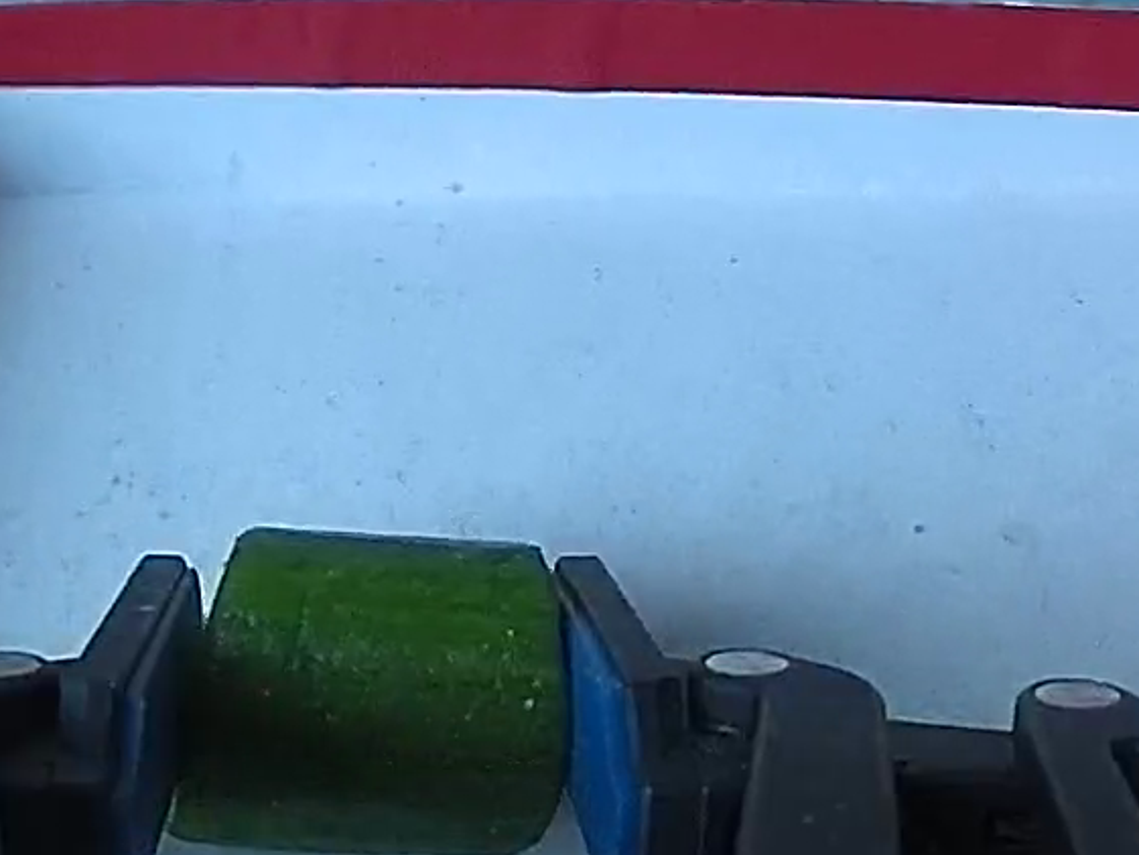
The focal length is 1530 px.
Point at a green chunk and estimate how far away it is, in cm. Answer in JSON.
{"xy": [378, 687], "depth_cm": 13.1}
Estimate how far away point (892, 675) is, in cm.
17.3
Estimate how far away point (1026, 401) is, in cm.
21.1
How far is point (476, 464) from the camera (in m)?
0.202
